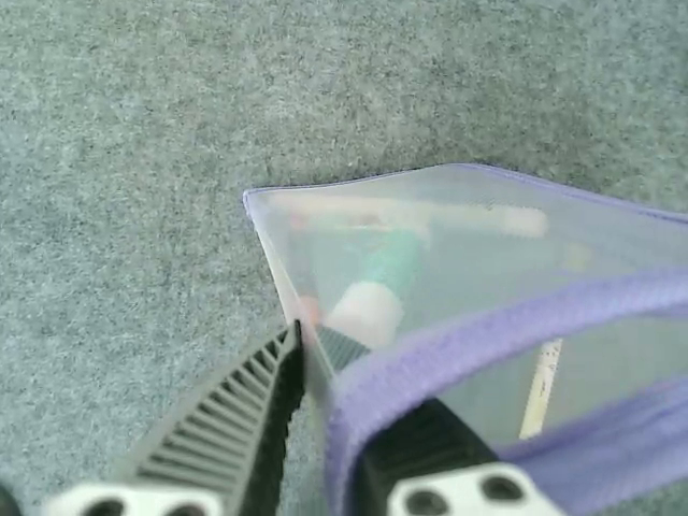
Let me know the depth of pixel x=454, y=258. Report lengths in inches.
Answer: 9.5 in.
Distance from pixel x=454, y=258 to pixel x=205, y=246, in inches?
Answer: 5.1 in.
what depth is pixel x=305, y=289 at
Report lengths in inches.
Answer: 8.9 in.
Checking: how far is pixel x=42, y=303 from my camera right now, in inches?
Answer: 10.1 in.
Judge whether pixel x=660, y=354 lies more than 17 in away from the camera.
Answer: No.
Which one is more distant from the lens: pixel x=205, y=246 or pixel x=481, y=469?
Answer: Pixel x=205, y=246.
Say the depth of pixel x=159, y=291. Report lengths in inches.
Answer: 10.2 in.
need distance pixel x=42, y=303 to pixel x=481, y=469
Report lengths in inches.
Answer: 9.8 in.
